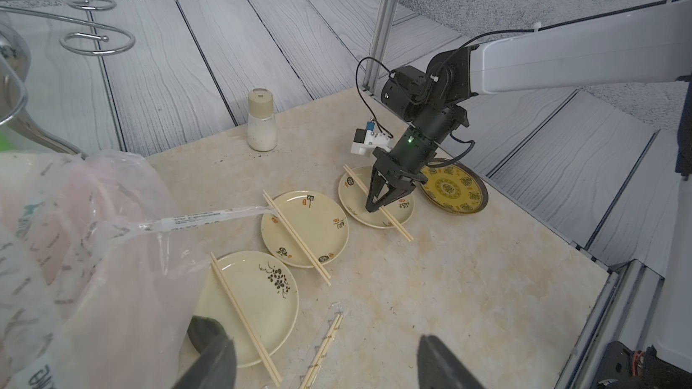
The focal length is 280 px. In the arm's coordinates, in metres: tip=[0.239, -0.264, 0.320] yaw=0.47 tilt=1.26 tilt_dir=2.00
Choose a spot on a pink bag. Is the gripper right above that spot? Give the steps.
Pink bag: at (36, 244)
Going straight down, the gripper lands: below the image
Error right in the image: about -0.167 m
Error up in the image: about 0.068 m
Image right, in the arm's axes = (cos(yaw), sin(yaw)) = (cos(0.47), sin(0.47)) = (0.892, 0.453)
Image up, in the arm's axes = (-sin(yaw), cos(yaw)) = (-0.453, 0.892)
Move = error right * image right + error up * image up = -0.167 * (0.892, 0.453) + 0.068 * (-0.453, 0.892) = (-0.180, -0.015) m
Goal = tip + move = (0.239, -0.264) + (-0.180, -0.015) = (0.059, -0.279) m
Length of the move = sqrt((-0.180)^2 + (-0.015)^2) = 0.181 m
Lined up (within 0.02 m)? 0.181 >= 0.02, so no
